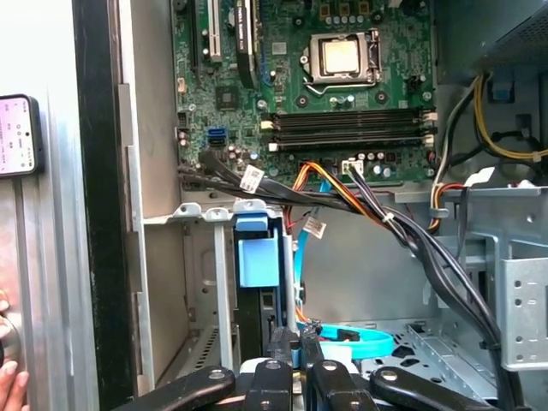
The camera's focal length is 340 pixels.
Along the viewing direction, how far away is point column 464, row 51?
11.1 in
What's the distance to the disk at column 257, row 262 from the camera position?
7.3 in
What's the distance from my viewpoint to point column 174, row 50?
12.6 in
